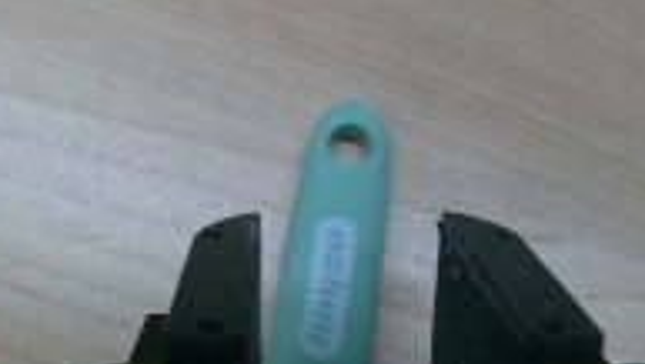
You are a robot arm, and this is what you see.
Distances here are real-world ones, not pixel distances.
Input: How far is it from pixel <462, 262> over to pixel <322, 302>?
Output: Approx. 1.8in
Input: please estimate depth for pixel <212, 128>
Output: Approx. 5.6in
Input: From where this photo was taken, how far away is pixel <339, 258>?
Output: Approx. 5.1in
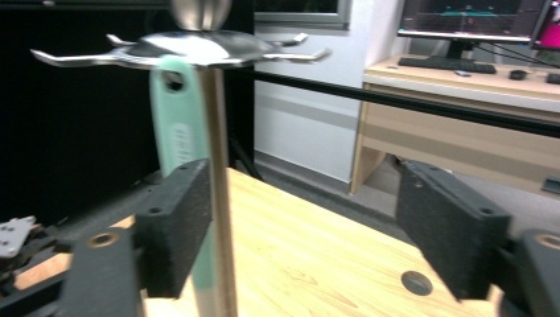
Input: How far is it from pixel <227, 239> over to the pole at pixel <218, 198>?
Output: Approx. 1.5in
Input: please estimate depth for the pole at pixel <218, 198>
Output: Approx. 7.4in
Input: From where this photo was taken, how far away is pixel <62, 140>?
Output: Approx. 51.6in
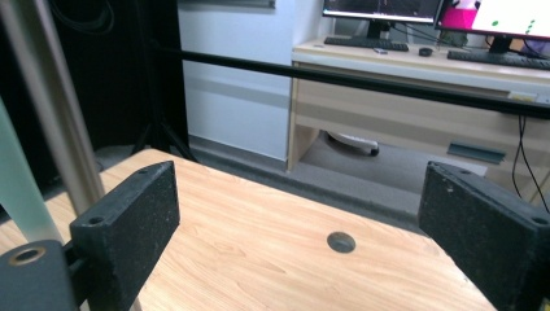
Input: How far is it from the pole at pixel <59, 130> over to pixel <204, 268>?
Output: Approx. 13.9in
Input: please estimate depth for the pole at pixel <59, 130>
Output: Approx. 5.5in
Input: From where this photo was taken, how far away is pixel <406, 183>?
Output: Approx. 67.5in
